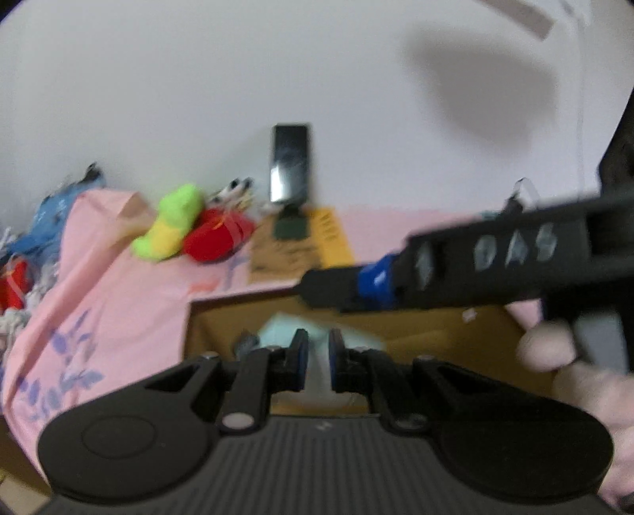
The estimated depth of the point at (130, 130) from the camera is 476 millimeters.
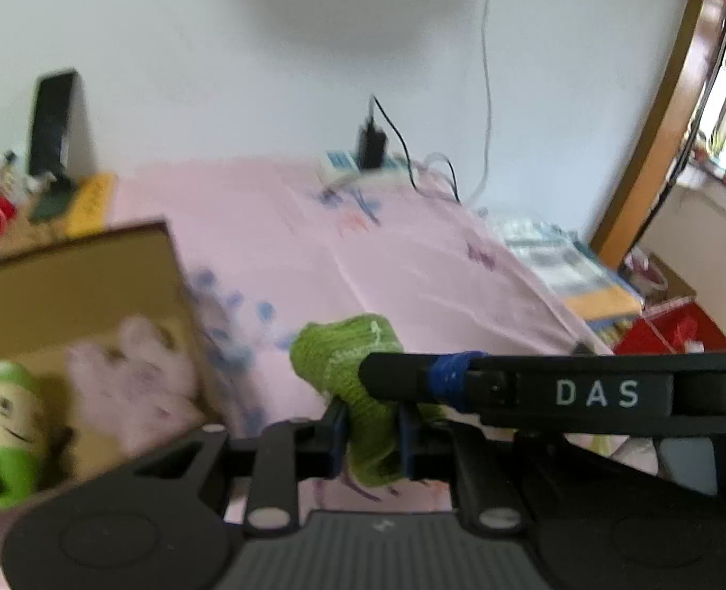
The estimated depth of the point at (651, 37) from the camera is 784 millimeters.
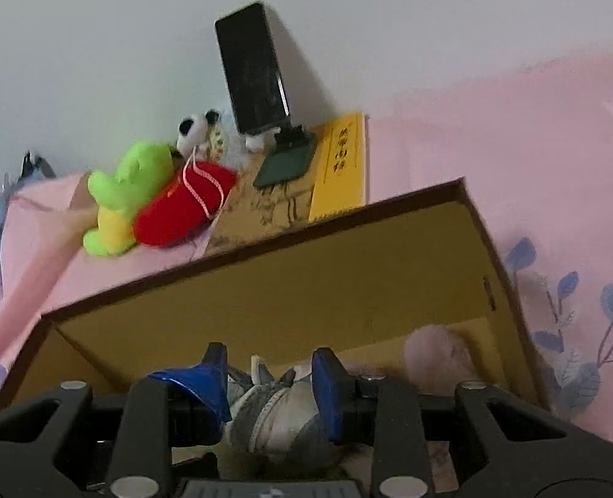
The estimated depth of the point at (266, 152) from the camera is 604 millimeters.
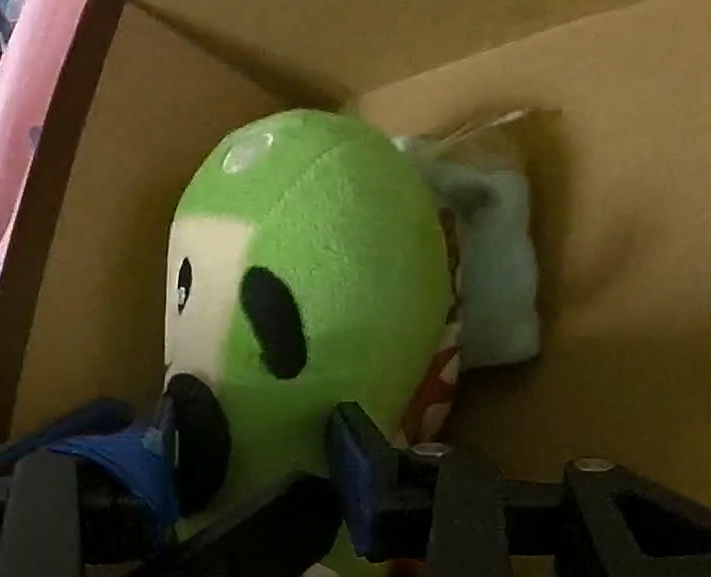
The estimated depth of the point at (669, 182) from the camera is 199 millimeters.
